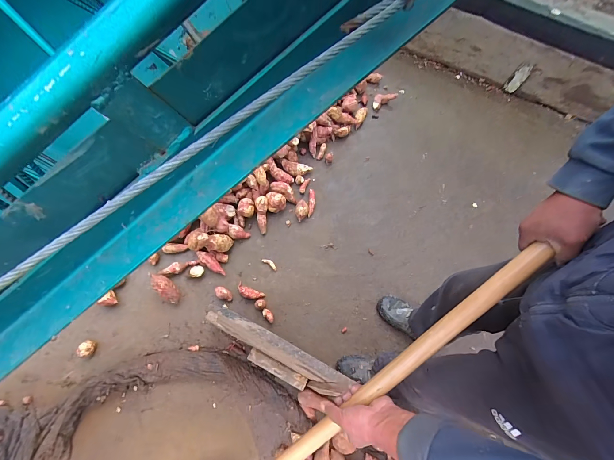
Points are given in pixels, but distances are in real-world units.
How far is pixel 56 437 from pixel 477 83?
9.330 feet

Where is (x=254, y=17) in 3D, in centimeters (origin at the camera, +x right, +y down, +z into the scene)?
(-2.9, -11.8, 15.6)

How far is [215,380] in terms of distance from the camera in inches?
43.45

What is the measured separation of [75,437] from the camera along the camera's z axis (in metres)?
1.038

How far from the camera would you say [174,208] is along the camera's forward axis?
24.9 cm

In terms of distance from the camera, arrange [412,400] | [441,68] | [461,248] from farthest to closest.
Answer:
[441,68] → [461,248] → [412,400]

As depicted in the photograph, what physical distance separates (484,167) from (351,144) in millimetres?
786

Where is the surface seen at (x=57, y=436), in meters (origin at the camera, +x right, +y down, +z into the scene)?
(-0.894, 0.739, 1.004)

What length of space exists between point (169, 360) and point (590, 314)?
4.045ft

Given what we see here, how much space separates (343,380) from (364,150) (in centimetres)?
123.9

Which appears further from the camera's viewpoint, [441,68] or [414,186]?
[441,68]

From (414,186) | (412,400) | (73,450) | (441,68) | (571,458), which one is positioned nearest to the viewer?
(571,458)

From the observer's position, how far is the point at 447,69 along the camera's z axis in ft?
6.275

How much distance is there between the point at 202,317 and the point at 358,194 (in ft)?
3.278

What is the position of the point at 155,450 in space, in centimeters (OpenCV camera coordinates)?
(-55.8, 80.9, 103.0)

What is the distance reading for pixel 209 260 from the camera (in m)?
1.271

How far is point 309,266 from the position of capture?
1.326 metres

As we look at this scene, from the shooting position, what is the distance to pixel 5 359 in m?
0.268

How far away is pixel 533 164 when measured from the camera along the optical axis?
161.2 centimetres

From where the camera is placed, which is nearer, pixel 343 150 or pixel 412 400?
pixel 412 400

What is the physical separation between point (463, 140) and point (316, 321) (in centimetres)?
139.9

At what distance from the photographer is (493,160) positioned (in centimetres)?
164.5

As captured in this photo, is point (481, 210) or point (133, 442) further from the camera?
point (481, 210)
